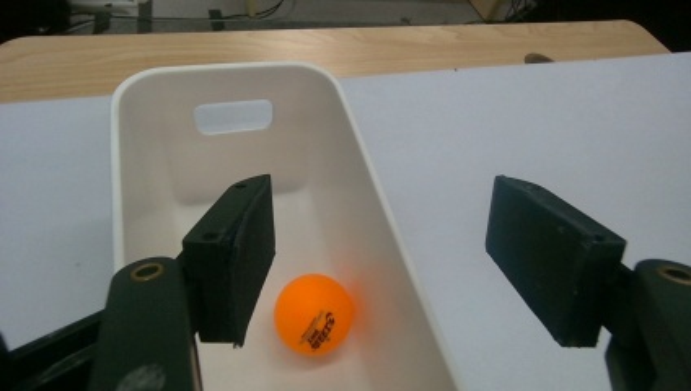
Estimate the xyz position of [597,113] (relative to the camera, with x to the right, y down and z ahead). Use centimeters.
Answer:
(26.3, -8.6, 36.6)

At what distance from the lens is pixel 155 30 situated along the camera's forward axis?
4.455ft

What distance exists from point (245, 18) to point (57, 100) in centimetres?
139.9

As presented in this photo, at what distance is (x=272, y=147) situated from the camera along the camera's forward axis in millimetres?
216

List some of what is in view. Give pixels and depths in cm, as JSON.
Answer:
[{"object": "orange ping-pong ball", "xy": [315, 315], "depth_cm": 17.9}]

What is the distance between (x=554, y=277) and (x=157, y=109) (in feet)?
0.58

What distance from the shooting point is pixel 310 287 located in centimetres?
18.4

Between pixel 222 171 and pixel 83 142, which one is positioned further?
pixel 83 142

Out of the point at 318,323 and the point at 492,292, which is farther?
the point at 492,292

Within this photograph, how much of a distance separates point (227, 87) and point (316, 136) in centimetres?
5.5

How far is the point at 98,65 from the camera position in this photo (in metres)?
0.31

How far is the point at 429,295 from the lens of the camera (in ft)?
0.75

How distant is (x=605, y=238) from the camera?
6.9 cm

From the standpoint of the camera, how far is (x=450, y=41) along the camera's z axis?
427mm

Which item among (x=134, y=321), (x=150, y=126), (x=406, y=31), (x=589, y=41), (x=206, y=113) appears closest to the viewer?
(x=134, y=321)

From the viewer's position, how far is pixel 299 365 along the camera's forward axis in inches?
7.63

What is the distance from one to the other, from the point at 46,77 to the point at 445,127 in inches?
13.44

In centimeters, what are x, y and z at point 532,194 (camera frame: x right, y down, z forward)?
(4.6, 0.0, 8.8)
